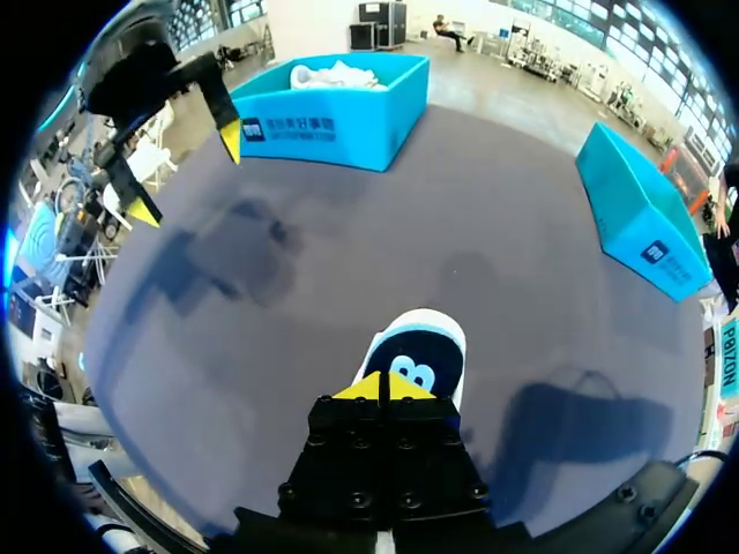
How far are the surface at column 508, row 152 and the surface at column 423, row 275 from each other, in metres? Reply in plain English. The surface at column 508, row 152 and the surface at column 423, row 275 sit about 0.350 metres from each other.
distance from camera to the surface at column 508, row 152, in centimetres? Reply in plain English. The surface at column 508, row 152 sits 39.8 centimetres from the camera.
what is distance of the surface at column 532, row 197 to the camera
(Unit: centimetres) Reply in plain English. Along the camera's viewing axis, the surface at column 532, row 197 is 34.3 centimetres out.
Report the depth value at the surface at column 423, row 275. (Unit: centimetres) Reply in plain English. The surface at column 423, row 275 has a depth from the camera of 28.1 centimetres.
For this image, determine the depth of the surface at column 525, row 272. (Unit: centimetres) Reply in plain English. The range from the camera to the surface at column 525, row 272 is 28.2 centimetres.
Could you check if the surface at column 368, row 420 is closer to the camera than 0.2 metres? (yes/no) yes
